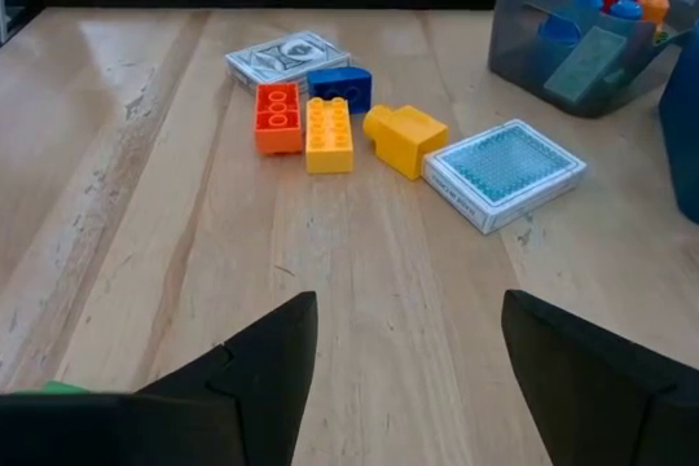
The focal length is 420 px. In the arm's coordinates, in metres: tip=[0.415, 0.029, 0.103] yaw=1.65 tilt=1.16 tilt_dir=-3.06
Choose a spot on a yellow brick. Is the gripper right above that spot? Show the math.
Yellow brick: at (404, 137)
Where the gripper would land: (392, 445)
Error right in the picture ≈ 0.013 m
Error up in the picture ≈ 0.179 m
Picture right, in the arm's axes = (cos(yaw), sin(yaw)) = (cos(1.65), sin(1.65)) = (-0.079, 0.997)
Picture up, in the arm's axes = (-sin(yaw), cos(yaw)) = (-0.997, -0.079)
Move = error right × picture right + error up × picture up = 0.013 × (-0.079, 0.997) + 0.179 × (-0.997, -0.079) = (-0.179, -0.001) m
Target = tip + move = (0.415, 0.029) + (-0.179, -0.001) = (0.236, 0.028) m
Length of the move = √((-0.179)² + (-0.001)²) = 0.179 m
Lined up (within 0.02 m)? 0.179 ≥ 0.02, so no
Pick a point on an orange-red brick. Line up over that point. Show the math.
Orange-red brick: at (276, 115)
Where the gripper would land: (392, 445)
Error right in the picture ≈ -0.077 m
Error up in the picture ≈ 0.213 m
Picture right, in the arm's axes = (cos(yaw), sin(yaw)) = (cos(1.65), sin(1.65)) = (-0.079, 0.997)
Picture up, in the arm's axes = (-sin(yaw), cos(yaw)) = (-0.997, -0.079)
Move = error right × picture right + error up × picture up = -0.077 × (-0.079, 0.997) + 0.213 × (-0.997, -0.079) = (-0.206, -0.094) m
Target = tip + move = (0.415, 0.029) + (-0.206, -0.094) = (0.209, -0.065) m
Length of the move = √((-0.206)² + (-0.094)²) = 0.226 m
Lined up already (within 0.02 m)? 0.226 ≥ 0.02, so no
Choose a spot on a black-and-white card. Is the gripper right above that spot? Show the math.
Black-and-white card: at (288, 57)
Where the gripper would land: (392, 445)
Error right in the picture ≈ -0.081 m
Error up in the picture ≈ 0.305 m
Picture right, in the arm's axes = (cos(yaw), sin(yaw)) = (cos(1.65), sin(1.65)) = (-0.079, 0.997)
Picture up, in the arm's axes = (-sin(yaw), cos(yaw)) = (-0.997, -0.079)
Move = error right × picture right + error up × picture up = -0.081 × (-0.079, 0.997) + 0.305 × (-0.997, -0.079) = (-0.298, -0.105) m
Target = tip + move = (0.415, 0.029) + (-0.298, -0.105) = (0.117, -0.076) m
Length of the move = √((-0.298)² + (-0.105)²) = 0.316 m
Lined up (within 0.02 m)? 0.316 ≥ 0.02, so no
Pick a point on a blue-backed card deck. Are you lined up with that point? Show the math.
Blue-backed card deck: at (504, 174)
Where the gripper would land: (392, 445)
Error right in the picture ≈ 0.078 m
Error up in the picture ≈ 0.158 m
Picture right, in the arm's axes = (cos(yaw), sin(yaw)) = (cos(1.65), sin(1.65)) = (-0.079, 0.997)
Picture up, in the arm's axes = (-sin(yaw), cos(yaw)) = (-0.997, -0.079)
Move = error right × picture right + error up × picture up = 0.078 × (-0.079, 0.997) + 0.158 × (-0.997, -0.079) = (-0.164, 0.065) m
Target = tip + move = (0.415, 0.029) + (-0.164, 0.065) = (0.251, 0.094) m
Length of the move = √((-0.164)² + 0.065²) = 0.176 m
Lined up (within 0.02 m)? 0.176 ≥ 0.02, so no
